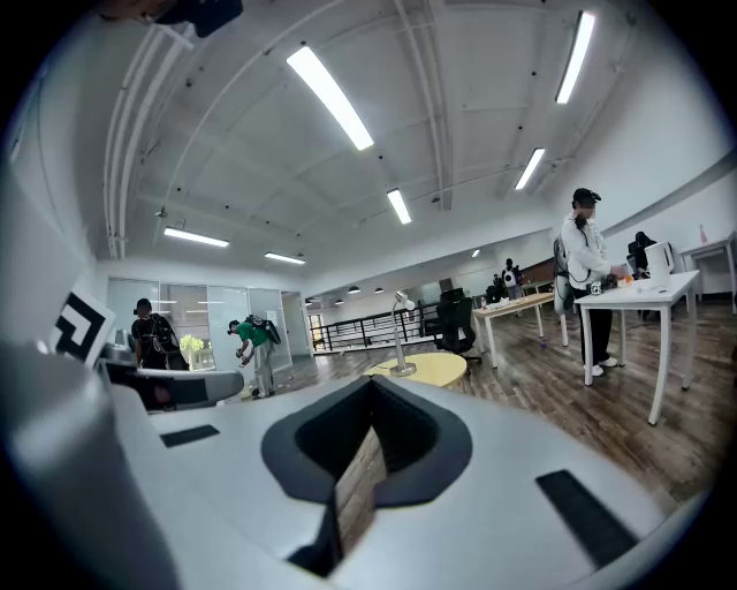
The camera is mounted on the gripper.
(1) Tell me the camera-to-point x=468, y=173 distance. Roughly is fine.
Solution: roughly 3.1 m
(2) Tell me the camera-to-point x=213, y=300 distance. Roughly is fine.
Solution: roughly 3.3 m
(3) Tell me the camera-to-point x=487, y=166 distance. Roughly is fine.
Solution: roughly 2.8 m
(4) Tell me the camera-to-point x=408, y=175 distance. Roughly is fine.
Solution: roughly 3.2 m
